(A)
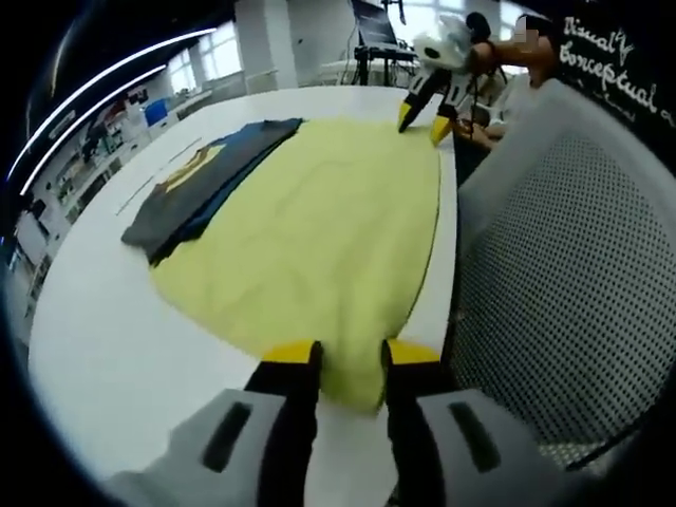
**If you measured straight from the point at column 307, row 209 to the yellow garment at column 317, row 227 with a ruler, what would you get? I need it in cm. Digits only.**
2.7

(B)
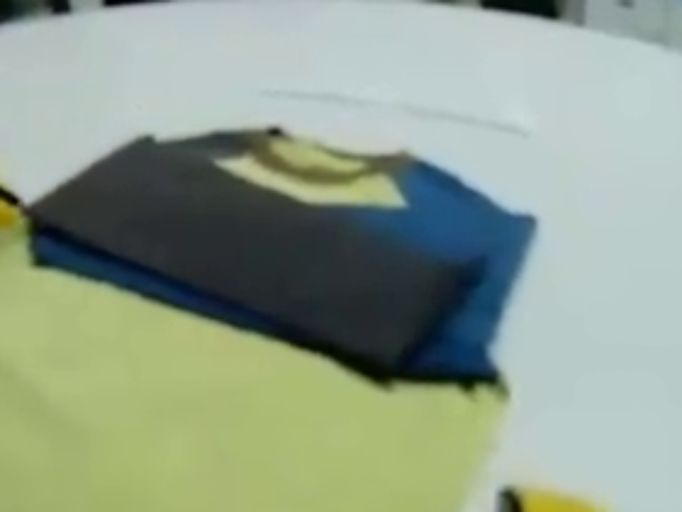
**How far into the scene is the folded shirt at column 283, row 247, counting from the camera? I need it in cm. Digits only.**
30.0

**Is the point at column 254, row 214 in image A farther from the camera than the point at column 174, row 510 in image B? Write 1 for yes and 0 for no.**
1

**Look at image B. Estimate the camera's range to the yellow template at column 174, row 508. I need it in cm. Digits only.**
17.3

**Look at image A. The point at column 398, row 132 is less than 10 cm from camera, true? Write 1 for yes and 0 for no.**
0

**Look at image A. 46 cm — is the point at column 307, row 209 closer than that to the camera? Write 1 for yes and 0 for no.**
1

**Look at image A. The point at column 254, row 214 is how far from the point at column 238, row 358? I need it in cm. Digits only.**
13.9

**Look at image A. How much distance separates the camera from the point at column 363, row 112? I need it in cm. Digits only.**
39.2

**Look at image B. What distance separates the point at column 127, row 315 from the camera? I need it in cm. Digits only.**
26.1

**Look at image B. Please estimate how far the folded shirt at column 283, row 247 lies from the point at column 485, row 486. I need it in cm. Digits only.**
17.7

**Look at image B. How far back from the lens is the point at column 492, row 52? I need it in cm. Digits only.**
68.2

